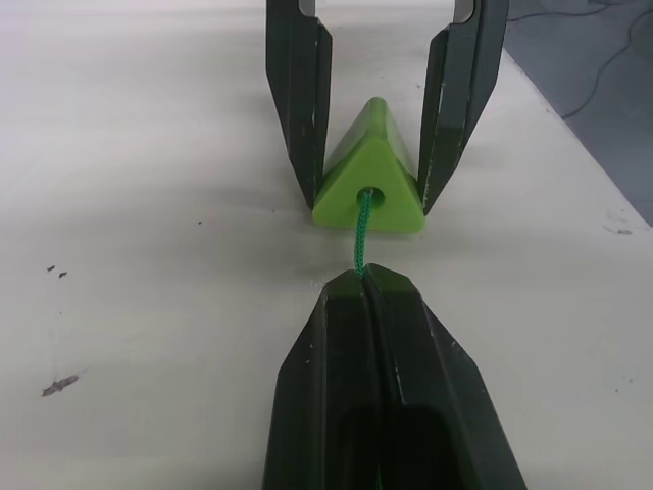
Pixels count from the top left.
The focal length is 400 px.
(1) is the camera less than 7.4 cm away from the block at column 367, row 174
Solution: No.
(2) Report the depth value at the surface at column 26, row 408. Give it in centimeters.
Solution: 8.8 cm.
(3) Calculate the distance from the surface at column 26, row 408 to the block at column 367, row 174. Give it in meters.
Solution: That's roughly 0.097 m.
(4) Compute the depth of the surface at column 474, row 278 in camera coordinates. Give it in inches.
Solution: I'd estimate 4.4 in.
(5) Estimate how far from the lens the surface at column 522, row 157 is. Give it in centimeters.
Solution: Roughly 14.7 cm from the viewpoint.
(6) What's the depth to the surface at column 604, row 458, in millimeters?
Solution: Roughly 83 mm from the viewpoint.
